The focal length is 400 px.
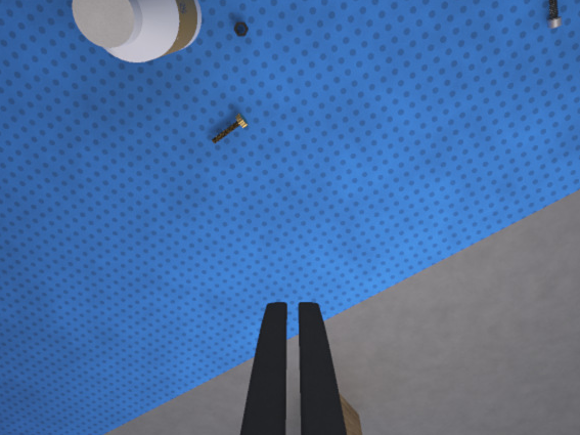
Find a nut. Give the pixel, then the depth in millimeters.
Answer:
(246, 29), 308 millimeters

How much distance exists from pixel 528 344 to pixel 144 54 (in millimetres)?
1806

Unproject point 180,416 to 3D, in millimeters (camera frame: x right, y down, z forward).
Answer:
(-489, 886, 1775)

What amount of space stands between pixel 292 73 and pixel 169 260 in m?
0.218

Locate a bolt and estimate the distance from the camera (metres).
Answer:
(233, 126), 0.338 metres

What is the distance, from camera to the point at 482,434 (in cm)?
184.2

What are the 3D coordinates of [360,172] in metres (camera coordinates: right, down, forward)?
(0.064, -0.041, 0.365)

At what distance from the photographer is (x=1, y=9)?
0.306 meters

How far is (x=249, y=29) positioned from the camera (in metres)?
0.312

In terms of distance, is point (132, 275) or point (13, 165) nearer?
point (13, 165)

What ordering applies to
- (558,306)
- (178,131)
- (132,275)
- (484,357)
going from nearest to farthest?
1. (178,131)
2. (132,275)
3. (558,306)
4. (484,357)

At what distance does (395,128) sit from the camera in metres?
0.347

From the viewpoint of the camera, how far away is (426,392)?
171.2 centimetres

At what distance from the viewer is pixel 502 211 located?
383mm

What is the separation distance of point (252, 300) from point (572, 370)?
1.811 metres

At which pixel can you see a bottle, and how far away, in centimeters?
[137, 17], 20.7 centimeters

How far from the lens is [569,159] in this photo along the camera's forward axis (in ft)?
1.180

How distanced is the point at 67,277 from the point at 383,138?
34.5 cm

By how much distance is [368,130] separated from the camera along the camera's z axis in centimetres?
34.8

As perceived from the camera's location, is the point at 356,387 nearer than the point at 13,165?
No
